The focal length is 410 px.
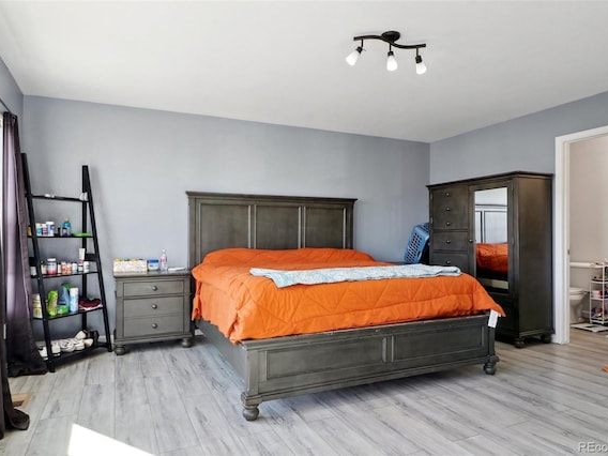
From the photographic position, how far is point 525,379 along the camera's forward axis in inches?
121

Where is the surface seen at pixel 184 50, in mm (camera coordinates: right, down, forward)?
(-854, -1267, 2942)

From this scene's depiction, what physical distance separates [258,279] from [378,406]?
3.64ft

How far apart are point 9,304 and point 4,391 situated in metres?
1.22

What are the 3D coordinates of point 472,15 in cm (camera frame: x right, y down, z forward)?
(101, -127, 245)

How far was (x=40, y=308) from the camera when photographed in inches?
135

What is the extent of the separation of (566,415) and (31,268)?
4083mm

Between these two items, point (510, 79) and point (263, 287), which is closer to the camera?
point (263, 287)

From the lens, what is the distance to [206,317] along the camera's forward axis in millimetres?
3465

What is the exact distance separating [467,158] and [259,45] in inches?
135

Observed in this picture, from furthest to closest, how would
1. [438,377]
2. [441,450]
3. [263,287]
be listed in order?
[438,377], [263,287], [441,450]

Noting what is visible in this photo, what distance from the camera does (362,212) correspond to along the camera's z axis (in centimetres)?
535

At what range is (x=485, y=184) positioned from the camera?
4.30 metres

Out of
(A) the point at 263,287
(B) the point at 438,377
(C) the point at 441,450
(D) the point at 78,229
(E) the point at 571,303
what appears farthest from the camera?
(E) the point at 571,303

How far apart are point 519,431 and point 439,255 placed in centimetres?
276

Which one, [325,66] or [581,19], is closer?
[581,19]

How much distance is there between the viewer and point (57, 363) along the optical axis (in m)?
3.31

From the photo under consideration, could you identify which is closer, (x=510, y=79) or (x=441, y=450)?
(x=441, y=450)

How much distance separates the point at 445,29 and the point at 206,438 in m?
2.81

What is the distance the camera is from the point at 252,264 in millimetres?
4142

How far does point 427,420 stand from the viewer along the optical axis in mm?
2404

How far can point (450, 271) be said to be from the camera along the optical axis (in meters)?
3.10

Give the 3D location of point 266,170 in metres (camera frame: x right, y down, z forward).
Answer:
(-0.44, -0.67, 4.79)
